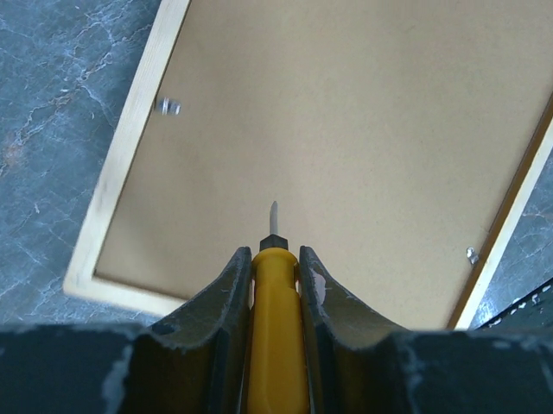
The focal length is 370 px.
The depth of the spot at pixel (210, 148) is 25.9 centimeters.
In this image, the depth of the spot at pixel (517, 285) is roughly 37.5 centimeters.
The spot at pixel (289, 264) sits 12.1 centimeters from the camera.
